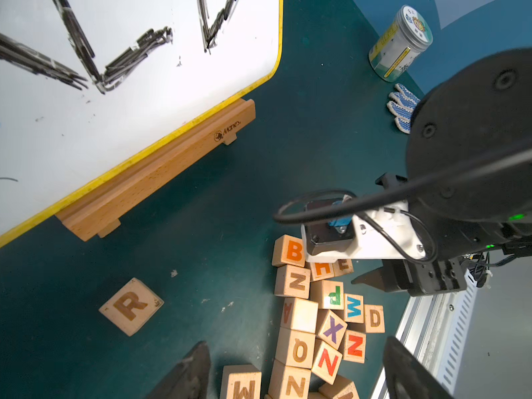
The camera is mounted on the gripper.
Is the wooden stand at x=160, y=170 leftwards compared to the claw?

yes

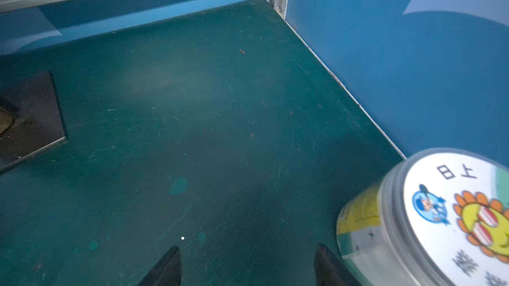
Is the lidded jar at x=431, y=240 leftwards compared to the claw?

no

